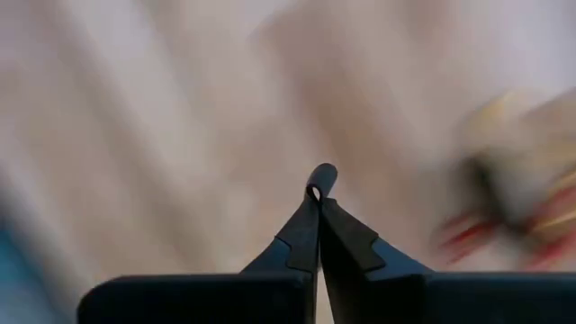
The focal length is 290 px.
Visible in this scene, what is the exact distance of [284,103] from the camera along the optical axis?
6.13 inches

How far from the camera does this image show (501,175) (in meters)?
0.157

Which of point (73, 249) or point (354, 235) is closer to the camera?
point (354, 235)

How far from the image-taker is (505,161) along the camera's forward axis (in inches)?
6.10

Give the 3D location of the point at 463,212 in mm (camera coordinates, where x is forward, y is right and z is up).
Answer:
(162, 95, -28)

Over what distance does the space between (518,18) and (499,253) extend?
125mm

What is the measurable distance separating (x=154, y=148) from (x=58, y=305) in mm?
126

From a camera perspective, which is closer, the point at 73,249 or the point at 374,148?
the point at 374,148

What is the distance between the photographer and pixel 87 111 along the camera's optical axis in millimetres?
162

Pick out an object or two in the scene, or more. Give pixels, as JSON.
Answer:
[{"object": "small dark band", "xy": [321, 178]}]

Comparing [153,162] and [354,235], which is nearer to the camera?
[354,235]

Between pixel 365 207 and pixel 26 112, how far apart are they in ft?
0.652

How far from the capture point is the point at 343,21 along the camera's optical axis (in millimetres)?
147

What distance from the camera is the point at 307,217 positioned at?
0.282ft

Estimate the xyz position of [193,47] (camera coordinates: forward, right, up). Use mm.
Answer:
(152, -52, 60)

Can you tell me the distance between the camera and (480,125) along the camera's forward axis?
15.2 cm

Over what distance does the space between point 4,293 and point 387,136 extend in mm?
257

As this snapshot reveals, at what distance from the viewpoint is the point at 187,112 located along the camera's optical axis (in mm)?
159
